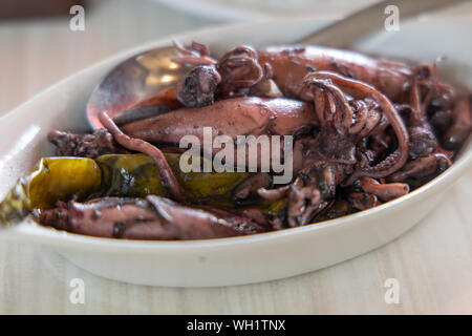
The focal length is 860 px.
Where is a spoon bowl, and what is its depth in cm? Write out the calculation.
Location: (134, 82)
Edge pixels: (86, 112), (177, 55)
Size in pixels = √((177 − 86)² + (112 − 55)²) = 107 px
Physical size ≈ 4.3 cm
Depth = focal length × physical size ÷ size in pixels = 860 × 4.3 ÷ 107 = 34.6 cm
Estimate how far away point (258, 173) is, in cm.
29.3
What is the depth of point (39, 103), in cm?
31.7
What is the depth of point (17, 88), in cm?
41.0
